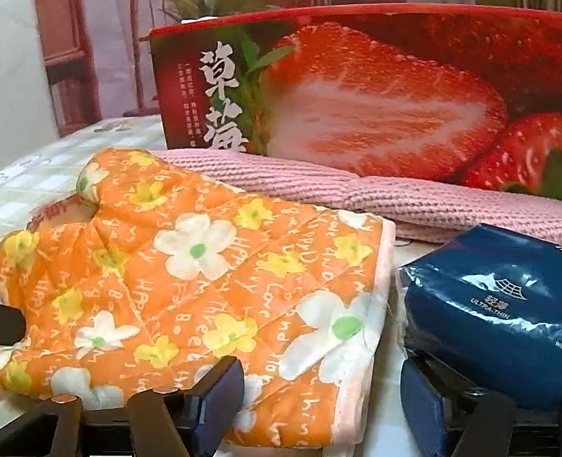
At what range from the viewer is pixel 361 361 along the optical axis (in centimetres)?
15.2

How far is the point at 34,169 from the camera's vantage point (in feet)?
1.731

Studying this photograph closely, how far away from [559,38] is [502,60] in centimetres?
3.8

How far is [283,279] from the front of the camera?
0.578 ft

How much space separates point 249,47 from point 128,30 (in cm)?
67.7

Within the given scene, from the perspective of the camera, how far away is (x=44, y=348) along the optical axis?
0.172m

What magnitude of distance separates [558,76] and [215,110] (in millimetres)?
233

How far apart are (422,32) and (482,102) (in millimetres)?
54

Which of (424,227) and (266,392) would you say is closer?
(266,392)

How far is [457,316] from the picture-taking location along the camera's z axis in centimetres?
13.2

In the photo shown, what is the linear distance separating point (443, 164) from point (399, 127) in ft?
0.119

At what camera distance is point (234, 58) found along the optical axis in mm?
309

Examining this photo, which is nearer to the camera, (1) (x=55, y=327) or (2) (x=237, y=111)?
(1) (x=55, y=327)

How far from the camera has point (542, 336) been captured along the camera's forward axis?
4.42 inches

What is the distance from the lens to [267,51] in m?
0.297

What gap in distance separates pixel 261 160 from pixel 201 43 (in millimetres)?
96

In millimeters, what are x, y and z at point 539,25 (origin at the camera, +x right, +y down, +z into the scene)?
(140, -116, 214)

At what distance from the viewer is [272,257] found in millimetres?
185

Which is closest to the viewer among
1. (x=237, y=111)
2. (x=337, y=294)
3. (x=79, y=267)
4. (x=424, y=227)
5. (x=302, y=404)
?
(x=302, y=404)

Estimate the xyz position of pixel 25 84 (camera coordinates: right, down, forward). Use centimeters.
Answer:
(-69.7, -39.7, 109.7)

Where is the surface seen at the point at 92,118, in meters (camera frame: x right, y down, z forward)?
(-0.439, -0.258, 1.009)

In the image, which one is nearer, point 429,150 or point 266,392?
point 266,392

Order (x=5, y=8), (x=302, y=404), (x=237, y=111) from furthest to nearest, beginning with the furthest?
(x=5, y=8) > (x=237, y=111) > (x=302, y=404)
